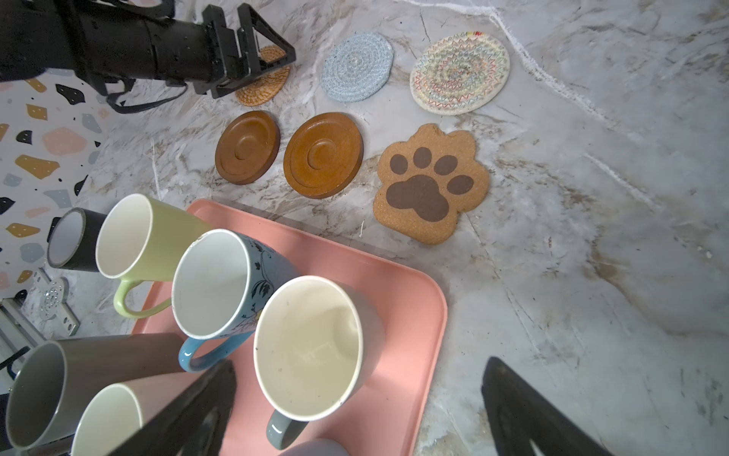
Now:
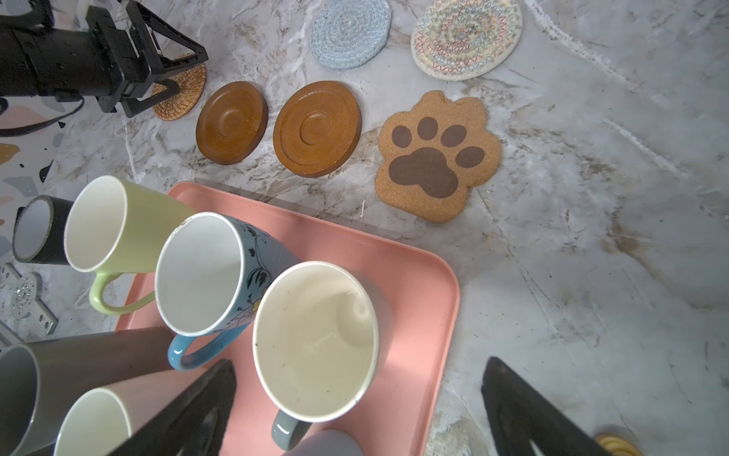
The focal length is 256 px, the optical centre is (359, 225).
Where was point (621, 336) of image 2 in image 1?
[600, 359]
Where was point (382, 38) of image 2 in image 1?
[384, 75]
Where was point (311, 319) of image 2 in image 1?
[308, 330]
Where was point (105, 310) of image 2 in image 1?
[126, 314]
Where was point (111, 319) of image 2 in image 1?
[128, 323]
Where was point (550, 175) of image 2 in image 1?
[534, 204]
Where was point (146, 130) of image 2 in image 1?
[171, 151]
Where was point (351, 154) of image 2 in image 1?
[352, 179]
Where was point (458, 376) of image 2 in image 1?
[446, 392]
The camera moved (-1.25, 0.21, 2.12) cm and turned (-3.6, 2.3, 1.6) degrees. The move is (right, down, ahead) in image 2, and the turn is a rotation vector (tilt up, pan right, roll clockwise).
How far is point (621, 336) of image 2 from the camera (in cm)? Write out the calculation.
Match in image 1: (600, 359)
Lens distortion: small, but non-square pixels can throw off triangulation
Estimated depth: about 18.5 cm
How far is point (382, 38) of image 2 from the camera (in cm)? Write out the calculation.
Match in image 1: (384, 75)
Lens distortion: small, but non-square pixels can throw off triangulation
Estimated depth: about 29.8 cm
